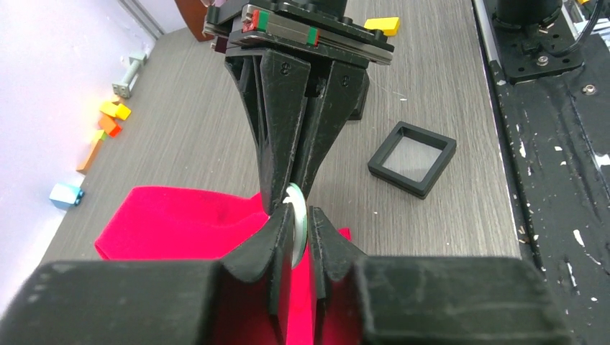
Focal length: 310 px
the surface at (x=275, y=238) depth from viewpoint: 99 mm.
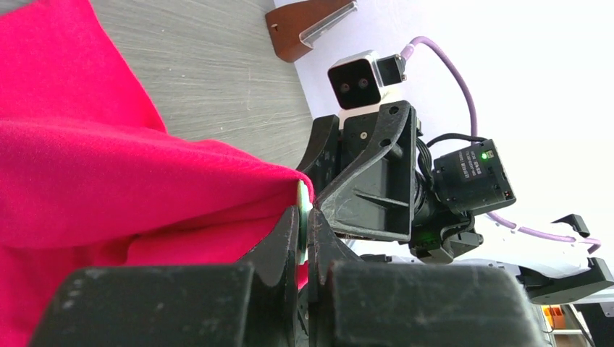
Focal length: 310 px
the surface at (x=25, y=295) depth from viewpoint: 229 mm.
